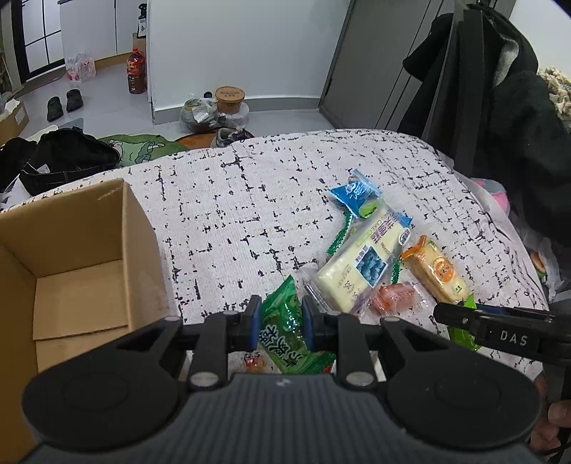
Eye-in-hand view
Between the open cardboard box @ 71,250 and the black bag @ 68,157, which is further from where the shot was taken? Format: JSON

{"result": "black bag"}

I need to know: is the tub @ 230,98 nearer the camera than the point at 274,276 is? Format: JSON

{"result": false}

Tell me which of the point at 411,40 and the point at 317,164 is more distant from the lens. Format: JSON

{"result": "point at 411,40"}

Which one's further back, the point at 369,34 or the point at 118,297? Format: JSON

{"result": "point at 369,34"}

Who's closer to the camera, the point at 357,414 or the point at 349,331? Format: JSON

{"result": "point at 357,414"}

